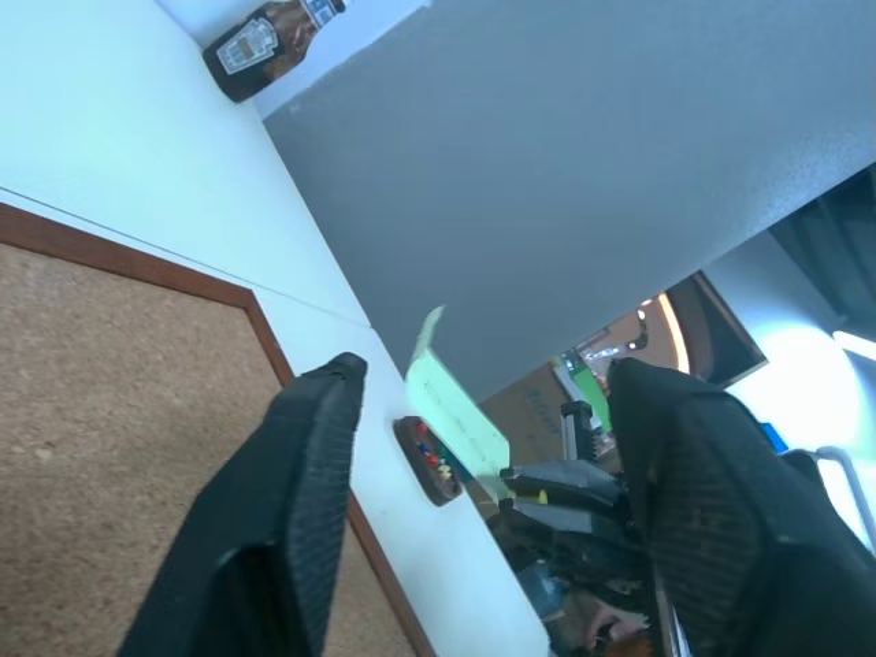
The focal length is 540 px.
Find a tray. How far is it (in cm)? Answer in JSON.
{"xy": [427, 467], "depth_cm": 50.8}
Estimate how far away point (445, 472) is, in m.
0.538
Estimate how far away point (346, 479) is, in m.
0.088
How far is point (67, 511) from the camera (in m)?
0.151
